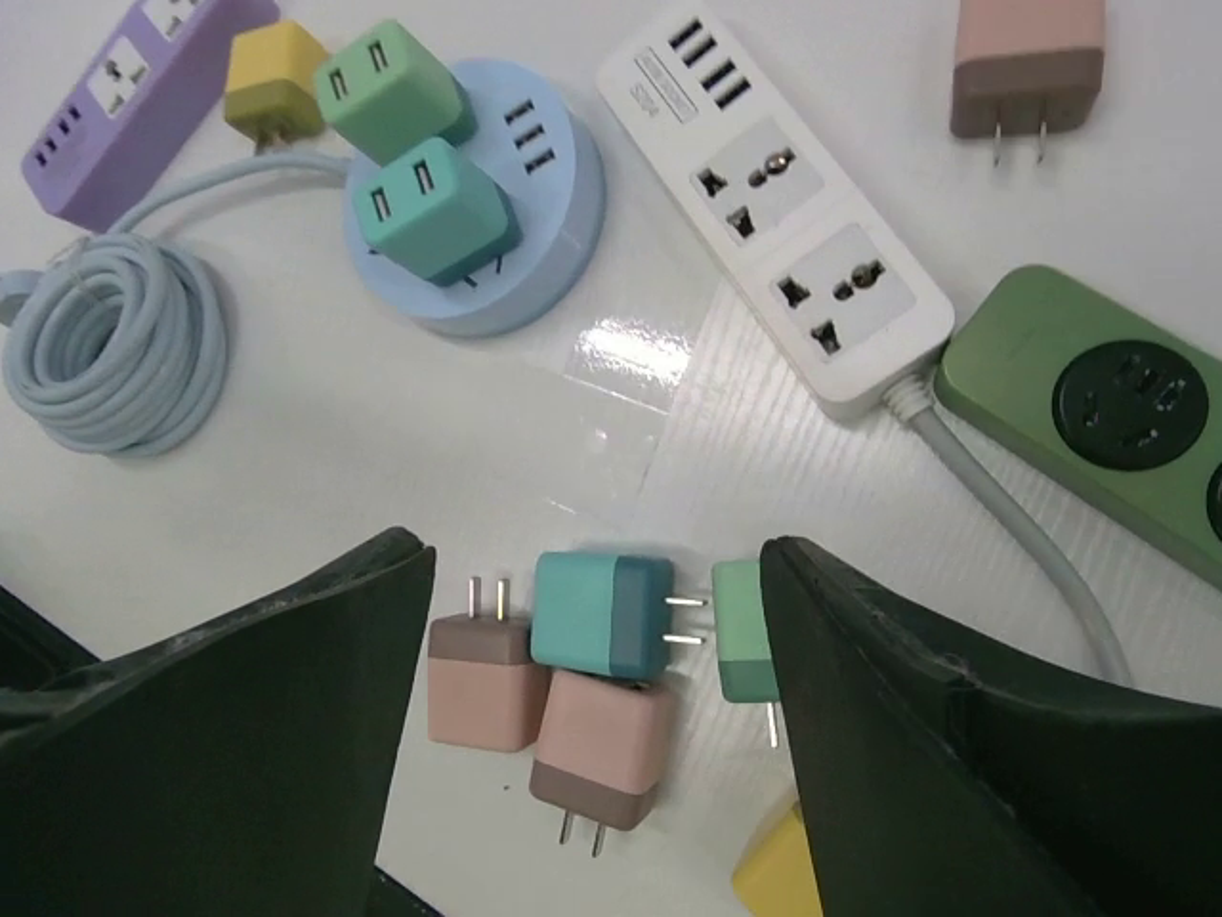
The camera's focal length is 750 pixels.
For a two-finger grasp, how wide is the white power strip at (837, 291)? Spell it out.
Five centimetres
What gripper opening do I need for the green plug at (434, 214)? Spell it out.
Five centimetres
